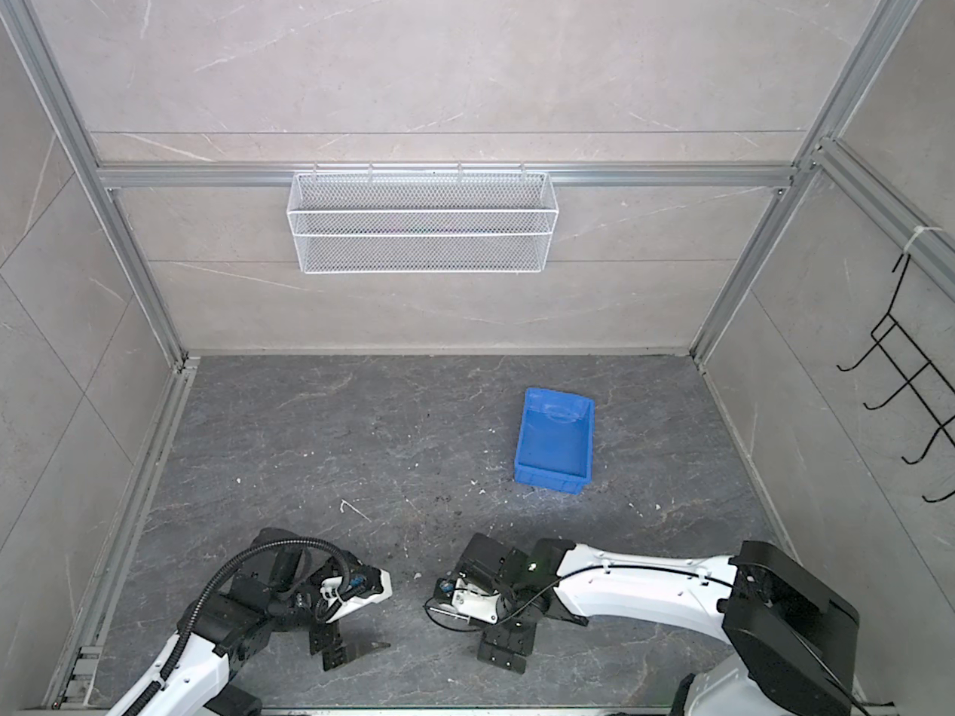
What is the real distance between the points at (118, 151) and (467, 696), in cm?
103.0
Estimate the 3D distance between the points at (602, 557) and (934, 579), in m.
0.518
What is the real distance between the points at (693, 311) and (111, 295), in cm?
118.5
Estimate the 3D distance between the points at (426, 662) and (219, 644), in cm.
37.1
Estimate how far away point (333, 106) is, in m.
0.865
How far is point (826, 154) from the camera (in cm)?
88.3
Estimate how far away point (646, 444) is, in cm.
108.9
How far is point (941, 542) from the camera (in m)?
0.720
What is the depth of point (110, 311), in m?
1.057
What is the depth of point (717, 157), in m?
0.937
